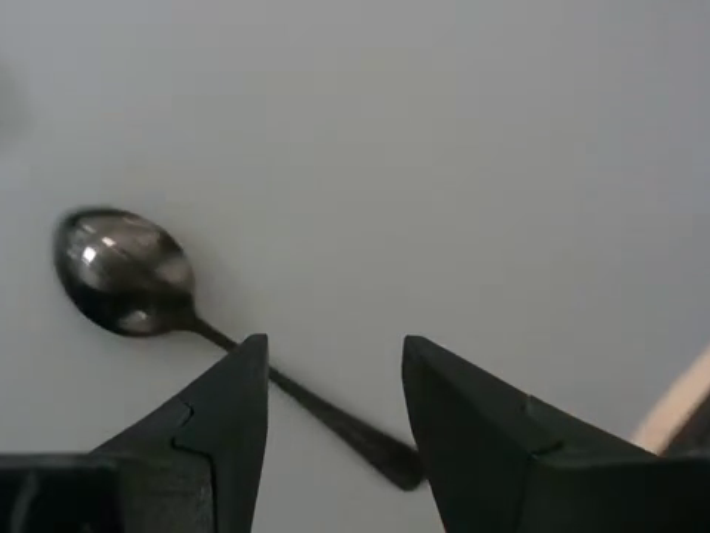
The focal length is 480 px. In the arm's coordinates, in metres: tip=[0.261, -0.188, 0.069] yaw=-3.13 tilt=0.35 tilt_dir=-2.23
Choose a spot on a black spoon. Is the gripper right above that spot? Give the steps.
Black spoon: pixel (130, 277)
Spot straight below the gripper: (277, 307)
Gap right in the image ≈ -0.053 m
Gap up in the image ≈ 0.013 m
Image right, in the arm's axes = (cos(yaw), sin(yaw)) = (cos(-3.13), sin(-3.13)) = (-1.000, -0.012)
Image up, in the arm's axes = (-sin(yaw), cos(yaw)) = (0.012, -1.000)
Move = gap right × image right + gap up × image up = -0.053 × (-1.000, -0.012) + 0.013 × (0.012, -1.000) = (0.053, -0.012) m
Target = tip + move = (0.261, -0.188) + (0.053, -0.012) = (0.314, -0.200) m
Length of the move = √(0.053² + (-0.012)²) = 0.054 m
Lined up (within 0.02 m)? 0.054 ≥ 0.02, so no
